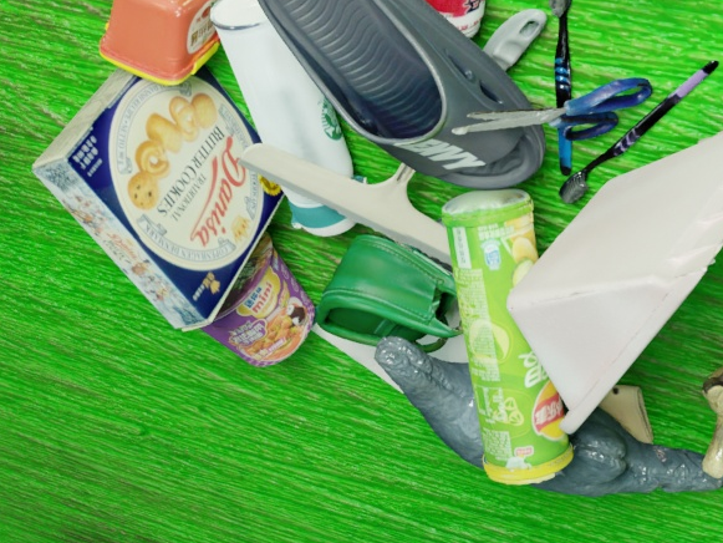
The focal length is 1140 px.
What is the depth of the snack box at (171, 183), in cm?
94.0
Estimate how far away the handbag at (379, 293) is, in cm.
97.1
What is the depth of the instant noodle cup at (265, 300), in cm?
108.5
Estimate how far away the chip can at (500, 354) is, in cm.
88.4
